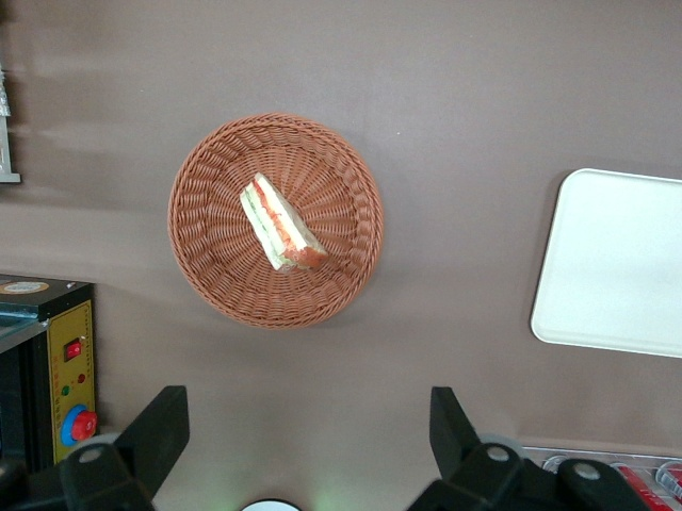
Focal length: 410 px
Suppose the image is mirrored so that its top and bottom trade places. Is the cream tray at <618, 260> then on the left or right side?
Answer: right
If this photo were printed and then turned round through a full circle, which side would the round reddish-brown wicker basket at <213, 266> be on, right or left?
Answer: left
